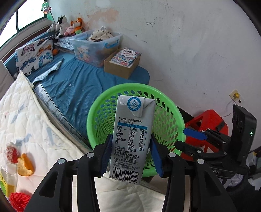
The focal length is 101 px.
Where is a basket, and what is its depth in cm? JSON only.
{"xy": [96, 107], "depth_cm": 25.5}
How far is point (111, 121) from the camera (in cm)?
38.2
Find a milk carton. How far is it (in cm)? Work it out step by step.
Position in the image: (132, 138)
Endpoints: (112, 137), (149, 142)
Size in pixels = sqrt((149 - 112)**2 + (142 - 137)**2) = 37 px
Physical size ~ 4.0 cm
Distance from the camera = focal length * physical size / size in pixels = 101 * 4.0 / 37 = 10.9 cm
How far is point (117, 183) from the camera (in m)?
0.142
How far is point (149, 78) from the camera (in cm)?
85.7
